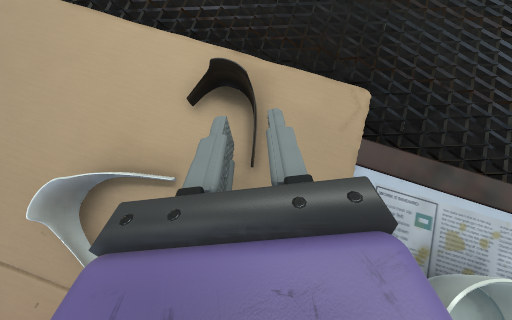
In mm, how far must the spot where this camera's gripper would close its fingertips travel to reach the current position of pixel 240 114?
61

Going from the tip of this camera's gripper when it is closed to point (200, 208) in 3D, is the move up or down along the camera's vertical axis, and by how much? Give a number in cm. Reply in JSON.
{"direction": "down", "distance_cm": 4.3}

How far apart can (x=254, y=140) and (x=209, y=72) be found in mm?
81

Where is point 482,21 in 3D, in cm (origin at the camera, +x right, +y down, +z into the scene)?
(30.9, -18.9, 25.5)

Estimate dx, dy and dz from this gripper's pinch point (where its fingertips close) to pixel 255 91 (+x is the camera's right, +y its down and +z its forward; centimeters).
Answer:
(0.4, -5.1, 5.9)

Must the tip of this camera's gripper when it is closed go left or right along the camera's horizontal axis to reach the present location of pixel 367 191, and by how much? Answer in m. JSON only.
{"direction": "right", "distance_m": 0.041}

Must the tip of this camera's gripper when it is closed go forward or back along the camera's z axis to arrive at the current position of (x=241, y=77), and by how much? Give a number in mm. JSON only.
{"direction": "forward", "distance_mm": 36}

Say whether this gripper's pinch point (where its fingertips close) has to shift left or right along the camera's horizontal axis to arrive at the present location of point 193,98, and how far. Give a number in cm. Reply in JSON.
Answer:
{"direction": "left", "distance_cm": 6.2}

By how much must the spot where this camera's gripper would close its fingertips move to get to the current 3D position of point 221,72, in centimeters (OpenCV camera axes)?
(-3.0, -6.4, 4.0)

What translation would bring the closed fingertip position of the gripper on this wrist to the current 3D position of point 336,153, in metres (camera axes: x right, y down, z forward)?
(0.090, 0.019, 0.046)

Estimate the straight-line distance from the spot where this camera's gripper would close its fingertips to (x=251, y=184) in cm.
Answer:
6.5

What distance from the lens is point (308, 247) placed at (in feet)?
0.163

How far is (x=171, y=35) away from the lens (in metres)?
0.224

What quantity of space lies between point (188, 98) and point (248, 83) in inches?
2.54

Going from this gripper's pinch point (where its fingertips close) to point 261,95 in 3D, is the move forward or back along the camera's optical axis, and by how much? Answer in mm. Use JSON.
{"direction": "forward", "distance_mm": 58}

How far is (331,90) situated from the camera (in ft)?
0.690

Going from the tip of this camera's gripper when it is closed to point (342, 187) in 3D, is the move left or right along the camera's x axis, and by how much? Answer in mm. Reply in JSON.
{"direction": "right", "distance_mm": 34}

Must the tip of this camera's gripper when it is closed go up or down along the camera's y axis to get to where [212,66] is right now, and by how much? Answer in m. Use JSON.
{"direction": "up", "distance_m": 0.064}

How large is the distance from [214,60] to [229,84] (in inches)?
1.53

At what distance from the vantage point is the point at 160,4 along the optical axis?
0.908 ft
